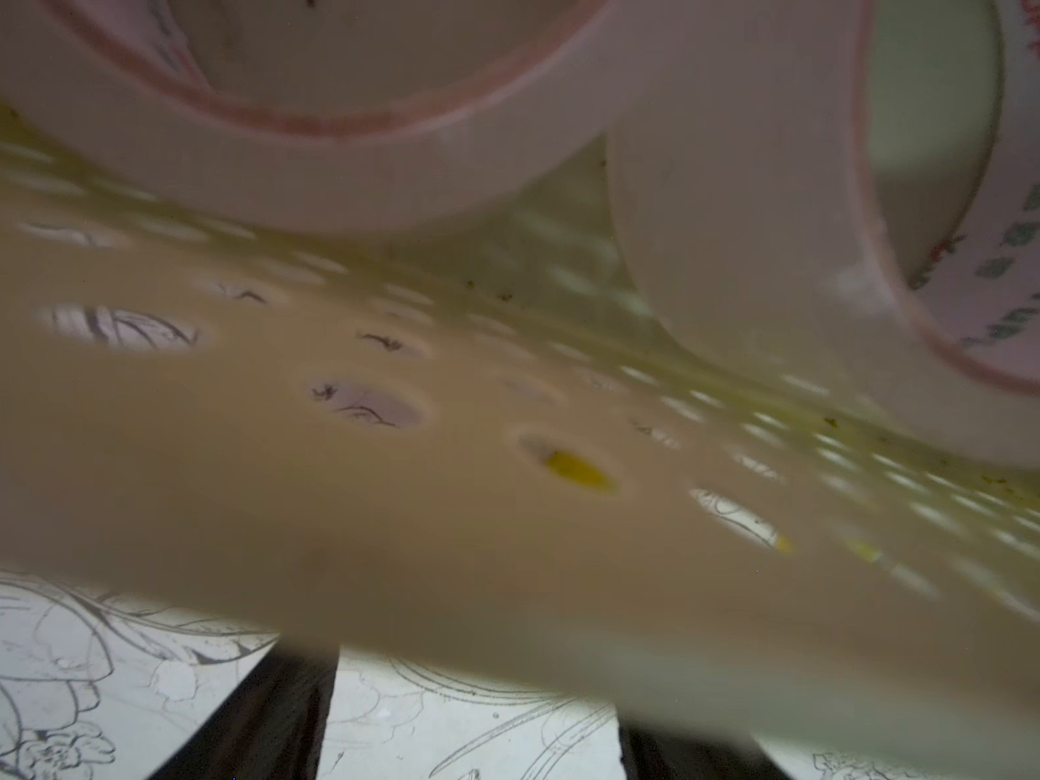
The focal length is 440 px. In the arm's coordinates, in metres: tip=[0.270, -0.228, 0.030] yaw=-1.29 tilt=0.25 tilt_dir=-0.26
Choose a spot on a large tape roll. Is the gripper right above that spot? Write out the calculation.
Large tape roll: at (308, 92)
Going straight down, the gripper lands at: (466, 580)
Error right in the image ≈ -0.028 m
Error up in the image ≈ 0.103 m
Image right, in the arm's axes = (cos(yaw), sin(yaw)) = (cos(-1.29), sin(-1.29)) = (0.277, -0.961)
Image up, in the arm's axes = (-sin(yaw), cos(yaw)) = (0.961, 0.277)
Move = error right * image right + error up * image up = -0.028 * (0.277, -0.961) + 0.103 * (0.961, 0.277) = (0.091, 0.055) m
New position = tip + move = (0.270, -0.228) + (0.091, 0.055) = (0.361, -0.173) m
Length of the move = sqrt(0.091^2 + 0.055^2) = 0.106 m
Lined up (within 0.02 m)? 0.106 >= 0.02, so no
